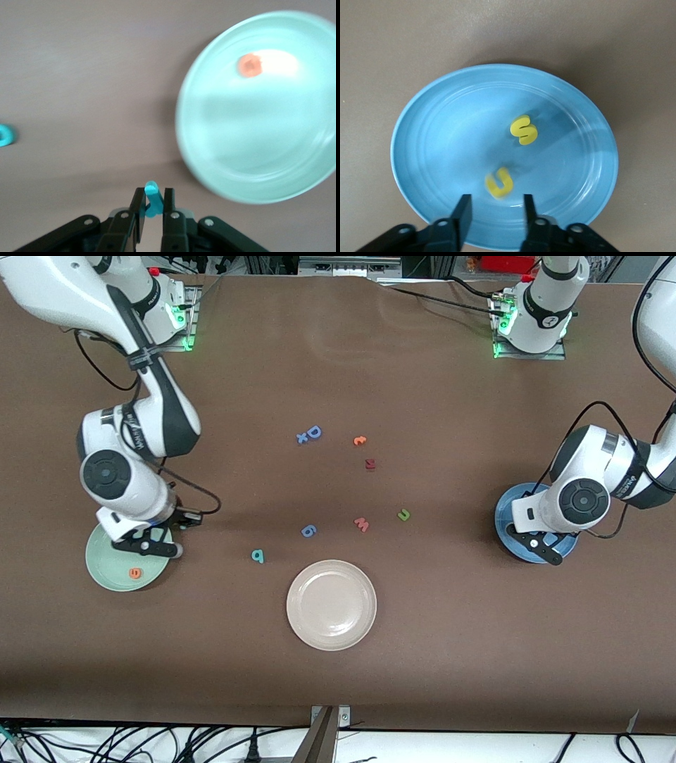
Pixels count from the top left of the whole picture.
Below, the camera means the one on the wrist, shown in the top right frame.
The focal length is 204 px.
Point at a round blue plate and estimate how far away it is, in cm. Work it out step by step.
Position in the image: (434, 136)
Opposite edges: (401, 192), (604, 117)
Apparent size = sqrt((604 - 401)^2 + (192 - 117)^2) = 216 px
True size ≈ 19.0 cm
Distance = focal length * true size / apparent size = 204 * 19.0 / 216 = 17.9 cm
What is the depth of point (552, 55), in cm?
15.8
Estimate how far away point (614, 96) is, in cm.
16.9
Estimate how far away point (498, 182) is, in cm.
20.3
